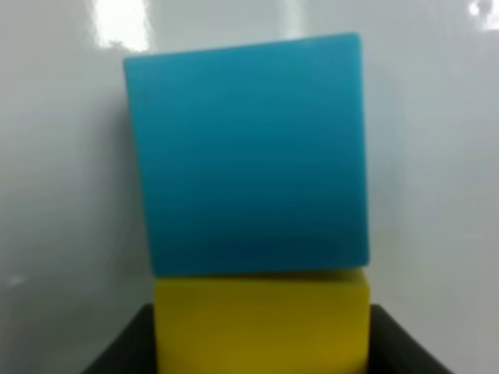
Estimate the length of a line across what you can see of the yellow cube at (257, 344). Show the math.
Real size ~ 3.9 cm
Edge pixels: (156, 344), (368, 344)
Size in pixels = 368 - 156 = 212 px
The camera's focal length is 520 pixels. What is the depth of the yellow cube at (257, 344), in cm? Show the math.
Distance from the camera = focal length * real size / size in pixels = 520 * 3.9 / 212 = 9.6 cm
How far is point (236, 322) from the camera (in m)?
0.098
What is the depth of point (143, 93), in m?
0.091
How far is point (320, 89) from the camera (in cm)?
8.9
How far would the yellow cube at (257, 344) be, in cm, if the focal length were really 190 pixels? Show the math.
Distance from the camera = focal length * real size / size in pixels = 190 * 3.9 / 212 = 3.5 cm
